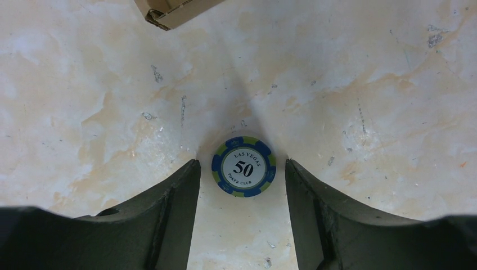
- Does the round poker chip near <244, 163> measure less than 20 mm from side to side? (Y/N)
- N
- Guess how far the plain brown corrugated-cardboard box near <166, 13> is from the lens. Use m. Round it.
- I'd say 0.10 m.
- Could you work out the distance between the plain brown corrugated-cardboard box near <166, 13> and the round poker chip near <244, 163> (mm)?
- Approximately 91 mm.
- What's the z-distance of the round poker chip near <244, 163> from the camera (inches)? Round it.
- That's 6 in.
